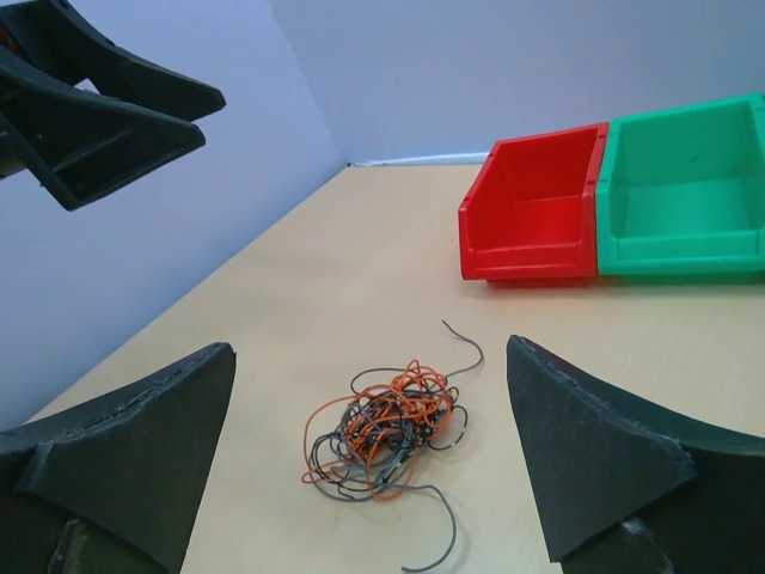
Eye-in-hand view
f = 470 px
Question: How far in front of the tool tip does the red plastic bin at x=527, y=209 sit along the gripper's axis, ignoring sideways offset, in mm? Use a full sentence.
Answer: For the fingertips to be even with the red plastic bin at x=527, y=209, the arm must advance 334 mm.

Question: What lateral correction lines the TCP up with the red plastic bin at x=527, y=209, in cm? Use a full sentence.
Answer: The TCP must translate sideways to align with the red plastic bin at x=527, y=209, by 17.0 cm right.

